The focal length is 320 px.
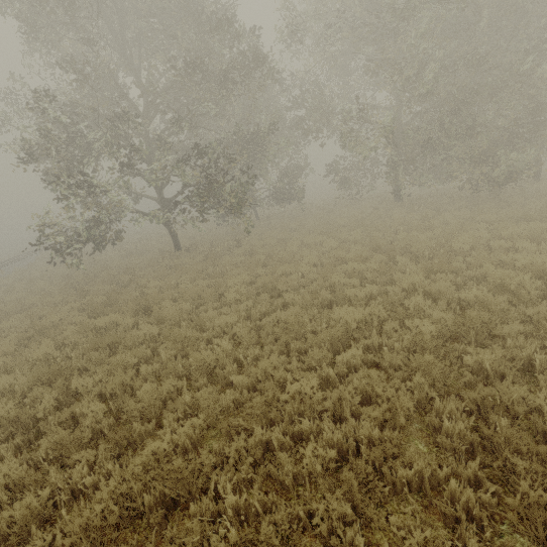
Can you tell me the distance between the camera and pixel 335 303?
9.02 metres

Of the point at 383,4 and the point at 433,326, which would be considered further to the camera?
the point at 383,4

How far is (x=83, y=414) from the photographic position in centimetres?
596

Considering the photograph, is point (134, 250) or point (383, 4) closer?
point (383, 4)

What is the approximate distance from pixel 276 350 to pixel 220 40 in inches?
545

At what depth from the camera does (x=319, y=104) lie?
18.5 metres

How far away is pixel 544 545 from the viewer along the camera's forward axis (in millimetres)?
3197

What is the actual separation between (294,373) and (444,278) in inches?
191

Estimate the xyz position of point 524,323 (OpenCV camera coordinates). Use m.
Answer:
(4.47, 0.87, 6.03)

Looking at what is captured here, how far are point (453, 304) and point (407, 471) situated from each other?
14.7 feet

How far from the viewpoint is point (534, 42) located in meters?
14.0

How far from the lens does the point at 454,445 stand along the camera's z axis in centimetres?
414

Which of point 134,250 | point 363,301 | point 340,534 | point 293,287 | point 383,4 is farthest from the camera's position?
point 134,250

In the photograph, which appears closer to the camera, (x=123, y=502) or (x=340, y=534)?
(x=340, y=534)

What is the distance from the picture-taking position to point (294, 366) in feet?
19.9

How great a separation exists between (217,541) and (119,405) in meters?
3.59

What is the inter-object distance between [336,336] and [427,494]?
2.97 metres

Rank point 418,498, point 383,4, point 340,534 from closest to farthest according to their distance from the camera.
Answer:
point 340,534 → point 418,498 → point 383,4

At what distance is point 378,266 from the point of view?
10025mm

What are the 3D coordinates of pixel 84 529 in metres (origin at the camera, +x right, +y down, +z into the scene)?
(-2.14, 2.87, 3.73)

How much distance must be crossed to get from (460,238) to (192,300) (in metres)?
8.93

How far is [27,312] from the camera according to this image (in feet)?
38.7

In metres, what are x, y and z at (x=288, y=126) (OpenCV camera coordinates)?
(1.01, -10.51, 22.45)
